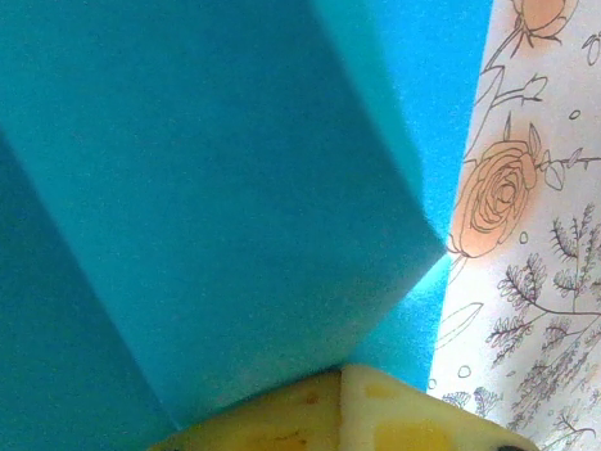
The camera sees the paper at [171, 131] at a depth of 5.5 centimetres.
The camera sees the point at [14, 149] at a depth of 4.8 centimetres.
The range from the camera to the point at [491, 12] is 7.7 centimetres.
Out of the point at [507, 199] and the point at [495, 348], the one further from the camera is the point at [495, 348].
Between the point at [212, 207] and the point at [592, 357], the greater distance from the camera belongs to the point at [592, 357].
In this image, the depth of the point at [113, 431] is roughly 6.8 centimetres.
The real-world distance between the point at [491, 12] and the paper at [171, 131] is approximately 5.5 centimetres.
